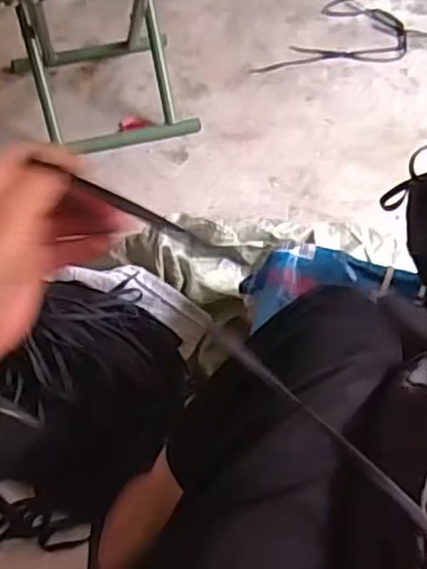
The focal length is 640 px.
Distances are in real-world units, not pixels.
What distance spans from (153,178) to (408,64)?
1.953 feet

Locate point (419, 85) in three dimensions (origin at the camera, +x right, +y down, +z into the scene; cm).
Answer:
(41.0, -38.7, 132.0)

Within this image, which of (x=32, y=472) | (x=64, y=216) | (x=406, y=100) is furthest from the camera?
(x=406, y=100)

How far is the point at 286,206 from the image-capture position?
1.124 metres

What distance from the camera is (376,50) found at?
4.506 feet

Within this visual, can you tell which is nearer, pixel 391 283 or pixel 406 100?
pixel 391 283

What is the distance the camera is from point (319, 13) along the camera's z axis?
1.455m

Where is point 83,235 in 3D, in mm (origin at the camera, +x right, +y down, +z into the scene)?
(-78, -28, 393)

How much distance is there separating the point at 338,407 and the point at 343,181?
2.682 feet

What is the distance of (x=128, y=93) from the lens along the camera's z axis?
1.289 m

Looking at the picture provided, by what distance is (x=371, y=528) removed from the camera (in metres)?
0.364

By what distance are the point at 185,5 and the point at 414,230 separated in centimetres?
98.1

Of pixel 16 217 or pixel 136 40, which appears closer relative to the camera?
pixel 16 217

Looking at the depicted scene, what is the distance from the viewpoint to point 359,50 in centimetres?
136.7

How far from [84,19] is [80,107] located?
0.238 m

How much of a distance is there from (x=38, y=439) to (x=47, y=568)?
0.151m

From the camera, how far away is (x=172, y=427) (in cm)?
79.7

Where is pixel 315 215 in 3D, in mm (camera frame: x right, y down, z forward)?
(175, -114, 1114)

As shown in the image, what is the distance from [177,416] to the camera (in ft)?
2.629

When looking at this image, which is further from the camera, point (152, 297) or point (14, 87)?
point (14, 87)

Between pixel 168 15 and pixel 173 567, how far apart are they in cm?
126.5

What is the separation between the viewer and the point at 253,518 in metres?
0.369

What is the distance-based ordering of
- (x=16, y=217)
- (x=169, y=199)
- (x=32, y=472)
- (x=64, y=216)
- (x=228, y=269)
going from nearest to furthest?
(x=16, y=217) < (x=64, y=216) < (x=32, y=472) < (x=228, y=269) < (x=169, y=199)
